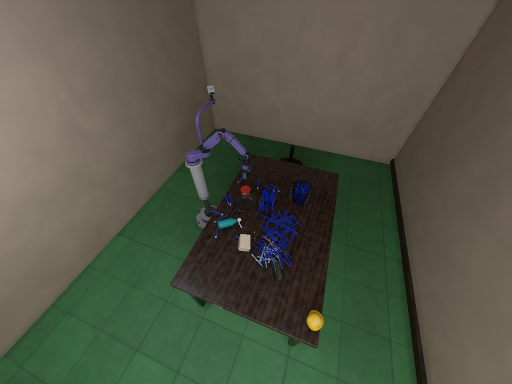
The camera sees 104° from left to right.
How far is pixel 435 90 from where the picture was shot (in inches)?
98.15

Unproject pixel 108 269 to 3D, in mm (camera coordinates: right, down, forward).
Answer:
(-1645, 864, 2212)

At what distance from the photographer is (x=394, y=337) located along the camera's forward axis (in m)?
1.80

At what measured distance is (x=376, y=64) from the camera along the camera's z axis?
2.51 metres

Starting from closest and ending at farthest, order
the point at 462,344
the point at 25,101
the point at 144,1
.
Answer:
the point at 462,344 → the point at 25,101 → the point at 144,1

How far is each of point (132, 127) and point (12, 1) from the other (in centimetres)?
115.5

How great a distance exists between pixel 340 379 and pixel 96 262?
106.03 inches

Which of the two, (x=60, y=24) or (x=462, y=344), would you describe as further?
(x=60, y=24)

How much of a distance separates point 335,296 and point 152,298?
1867 mm

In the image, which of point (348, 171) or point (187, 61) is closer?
point (187, 61)

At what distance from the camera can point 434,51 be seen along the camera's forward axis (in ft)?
7.40

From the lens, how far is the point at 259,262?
4.928 feet

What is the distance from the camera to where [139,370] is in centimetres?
165.8

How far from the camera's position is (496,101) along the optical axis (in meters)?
1.59

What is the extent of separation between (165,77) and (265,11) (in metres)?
1.53

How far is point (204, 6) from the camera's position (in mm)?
2703

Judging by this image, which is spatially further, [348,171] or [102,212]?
[348,171]

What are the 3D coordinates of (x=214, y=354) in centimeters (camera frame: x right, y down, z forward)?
(-36.1, 141.5, 172.7)

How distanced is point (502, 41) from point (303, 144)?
2.38m

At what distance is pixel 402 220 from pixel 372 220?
0.33m

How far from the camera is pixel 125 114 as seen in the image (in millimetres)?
2204

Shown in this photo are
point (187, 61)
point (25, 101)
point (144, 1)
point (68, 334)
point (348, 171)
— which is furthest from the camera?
point (348, 171)

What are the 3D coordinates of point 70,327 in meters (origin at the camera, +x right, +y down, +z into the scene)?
(-1.736, 1.268, 1.856)
